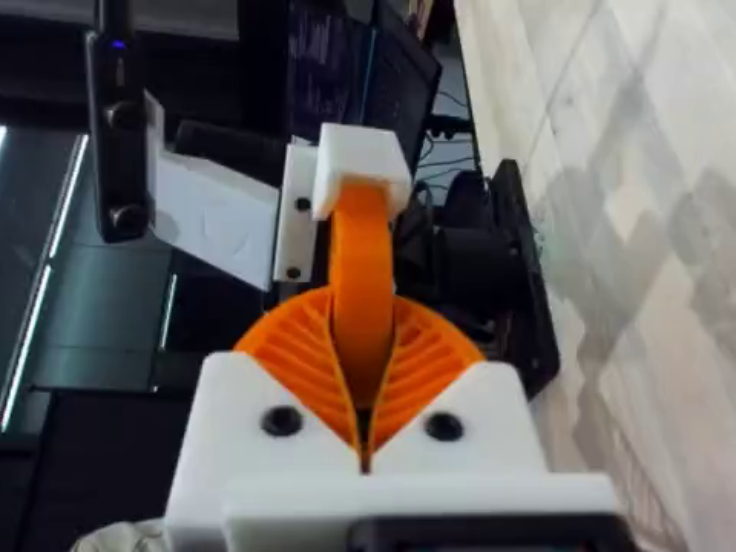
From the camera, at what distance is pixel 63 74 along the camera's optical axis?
2866 mm

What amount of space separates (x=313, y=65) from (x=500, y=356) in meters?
0.901

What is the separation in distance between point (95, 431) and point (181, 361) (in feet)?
3.508

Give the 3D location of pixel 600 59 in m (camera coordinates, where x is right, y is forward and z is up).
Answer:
(0.149, 0.364, 0.140)

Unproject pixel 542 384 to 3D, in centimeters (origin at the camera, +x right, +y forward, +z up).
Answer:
(12.2, 39.9, -7.6)

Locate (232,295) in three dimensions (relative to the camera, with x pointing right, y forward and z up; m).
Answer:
(-0.705, 2.891, -0.099)

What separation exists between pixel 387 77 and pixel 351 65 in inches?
4.44

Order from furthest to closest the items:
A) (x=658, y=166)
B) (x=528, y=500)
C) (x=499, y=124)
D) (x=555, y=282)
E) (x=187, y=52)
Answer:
(x=187, y=52), (x=499, y=124), (x=555, y=282), (x=658, y=166), (x=528, y=500)

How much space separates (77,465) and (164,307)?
4.365 ft

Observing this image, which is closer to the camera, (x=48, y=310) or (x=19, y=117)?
(x=48, y=310)

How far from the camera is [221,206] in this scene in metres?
0.311

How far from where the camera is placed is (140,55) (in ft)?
0.991

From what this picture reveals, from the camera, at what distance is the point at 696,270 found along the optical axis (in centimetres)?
26.3

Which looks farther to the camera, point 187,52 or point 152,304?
point 187,52

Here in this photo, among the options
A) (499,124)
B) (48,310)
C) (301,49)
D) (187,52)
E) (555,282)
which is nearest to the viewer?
(555,282)

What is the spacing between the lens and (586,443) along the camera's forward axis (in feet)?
1.129

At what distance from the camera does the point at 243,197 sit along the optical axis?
30.3 cm

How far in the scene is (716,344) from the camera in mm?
248

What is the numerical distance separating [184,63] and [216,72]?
0.186 metres

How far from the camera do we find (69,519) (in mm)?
1400

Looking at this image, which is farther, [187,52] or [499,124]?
[187,52]

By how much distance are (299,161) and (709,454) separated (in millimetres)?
221

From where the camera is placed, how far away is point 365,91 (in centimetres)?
115.8
